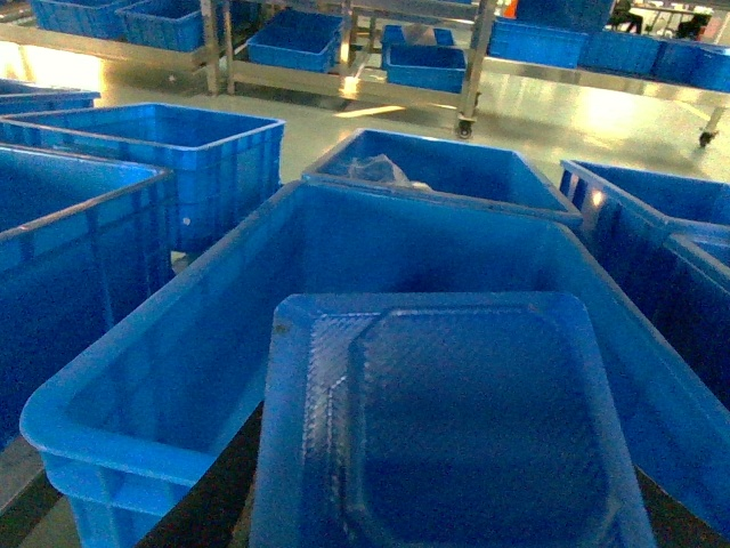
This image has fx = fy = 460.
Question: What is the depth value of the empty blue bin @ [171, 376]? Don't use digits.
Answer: twenty-seven centimetres

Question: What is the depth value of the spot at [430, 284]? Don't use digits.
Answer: fifty-eight centimetres

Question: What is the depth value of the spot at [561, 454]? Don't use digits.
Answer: six centimetres

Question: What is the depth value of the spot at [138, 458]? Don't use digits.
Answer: sixteen centimetres

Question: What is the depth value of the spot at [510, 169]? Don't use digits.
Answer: ninety-five centimetres

